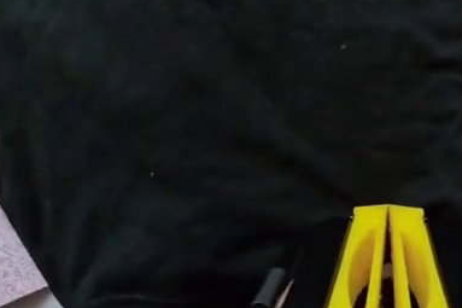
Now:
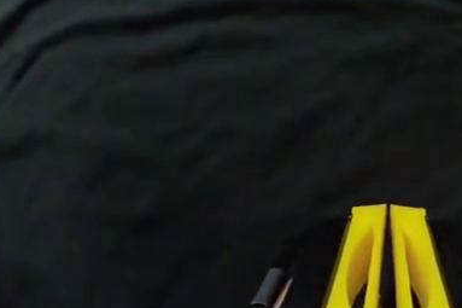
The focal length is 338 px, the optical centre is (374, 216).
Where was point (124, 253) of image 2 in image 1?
[173, 19]
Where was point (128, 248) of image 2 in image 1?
[180, 14]
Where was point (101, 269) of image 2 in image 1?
[132, 36]
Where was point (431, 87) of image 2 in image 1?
out of view
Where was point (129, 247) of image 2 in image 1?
[182, 13]
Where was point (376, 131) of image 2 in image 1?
out of view
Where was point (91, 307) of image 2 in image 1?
[98, 85]
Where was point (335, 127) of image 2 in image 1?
out of view
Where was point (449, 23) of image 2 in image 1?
out of view
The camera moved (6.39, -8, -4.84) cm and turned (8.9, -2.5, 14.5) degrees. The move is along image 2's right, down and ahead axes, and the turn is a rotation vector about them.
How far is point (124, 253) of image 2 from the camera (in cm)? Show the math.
In image 1: (173, 19)
Lens distortion: too large to triangulate
Estimated depth ~ 21.2 cm
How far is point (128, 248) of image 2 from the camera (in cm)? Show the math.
In image 1: (180, 14)
Lens distortion: too large to triangulate
Estimated depth ~ 21.3 cm
